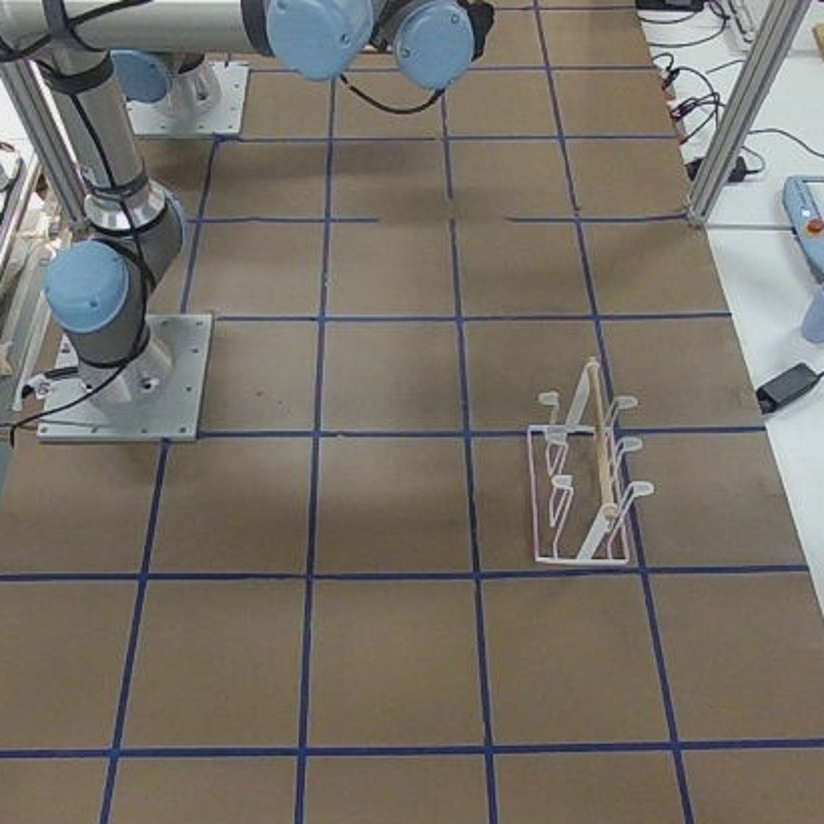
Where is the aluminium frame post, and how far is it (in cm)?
(772, 45), 110.6 cm
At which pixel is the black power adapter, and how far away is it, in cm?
(774, 391), 128.5 cm
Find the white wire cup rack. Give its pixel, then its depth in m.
(580, 496), 1.118 m
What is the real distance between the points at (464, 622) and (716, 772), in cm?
36.4
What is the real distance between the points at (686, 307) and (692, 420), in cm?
23.9
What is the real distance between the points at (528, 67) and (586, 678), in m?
1.368
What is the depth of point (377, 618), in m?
1.035
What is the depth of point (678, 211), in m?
1.418
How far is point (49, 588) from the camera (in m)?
1.056
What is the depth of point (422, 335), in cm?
128.2
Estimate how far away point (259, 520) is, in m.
1.111
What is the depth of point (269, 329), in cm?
129.1
